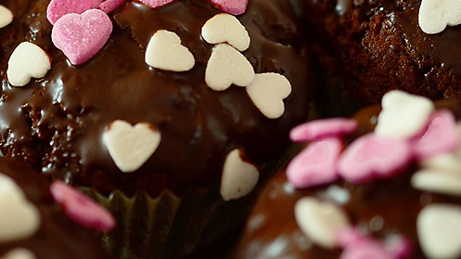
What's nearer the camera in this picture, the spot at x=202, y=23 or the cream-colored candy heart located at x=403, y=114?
the cream-colored candy heart located at x=403, y=114
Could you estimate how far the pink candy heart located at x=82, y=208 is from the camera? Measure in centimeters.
~18 cm
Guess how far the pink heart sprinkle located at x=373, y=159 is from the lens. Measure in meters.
~0.17 m
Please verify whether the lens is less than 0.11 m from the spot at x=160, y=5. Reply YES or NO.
NO
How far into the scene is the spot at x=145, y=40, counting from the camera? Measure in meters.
~0.21 m
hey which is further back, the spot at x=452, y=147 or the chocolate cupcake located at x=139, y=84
the chocolate cupcake located at x=139, y=84
